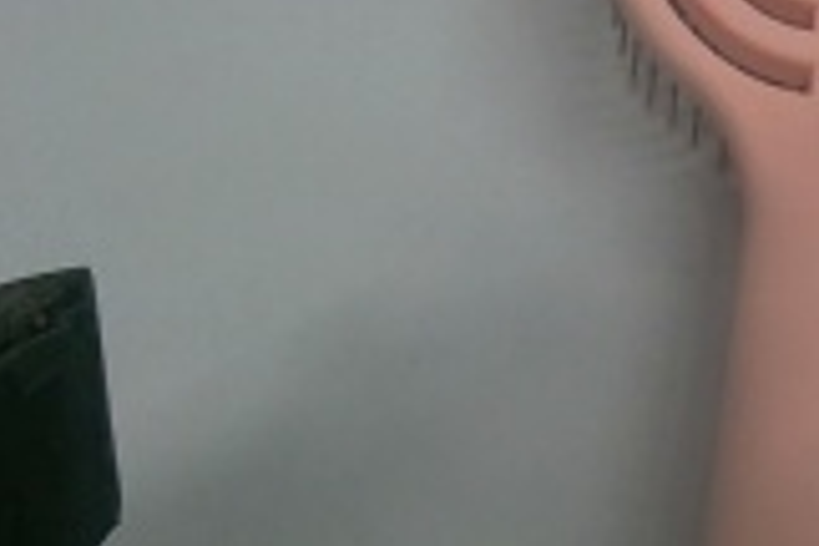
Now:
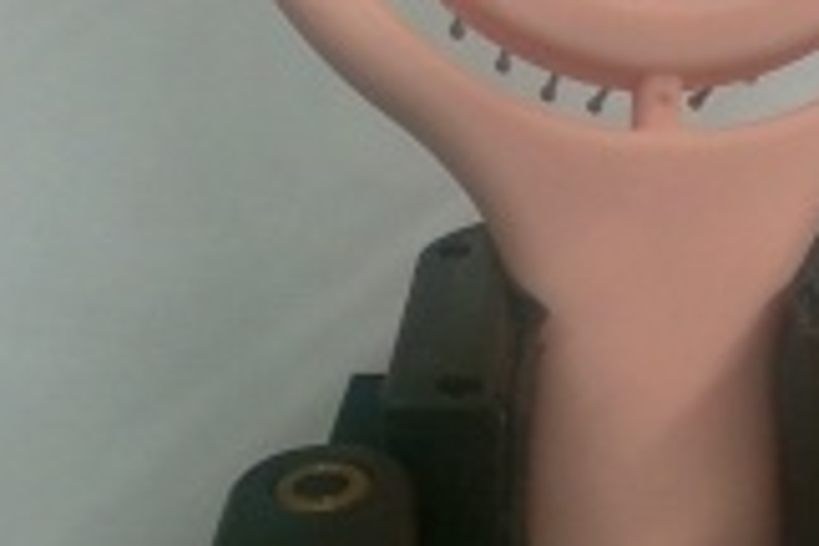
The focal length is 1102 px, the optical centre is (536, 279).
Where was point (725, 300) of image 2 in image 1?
moved
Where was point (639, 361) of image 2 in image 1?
moved
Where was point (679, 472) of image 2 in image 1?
moved
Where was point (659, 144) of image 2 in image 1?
moved
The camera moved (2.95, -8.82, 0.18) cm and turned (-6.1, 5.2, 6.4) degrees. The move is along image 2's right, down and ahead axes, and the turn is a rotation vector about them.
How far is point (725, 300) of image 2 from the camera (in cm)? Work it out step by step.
Match in image 1: it moved, so can't triangulate
Depth by eye ≈ 7.6 cm
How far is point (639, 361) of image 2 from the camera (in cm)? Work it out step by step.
Match in image 1: it moved, so can't triangulate
Depth by eye ≈ 7.7 cm
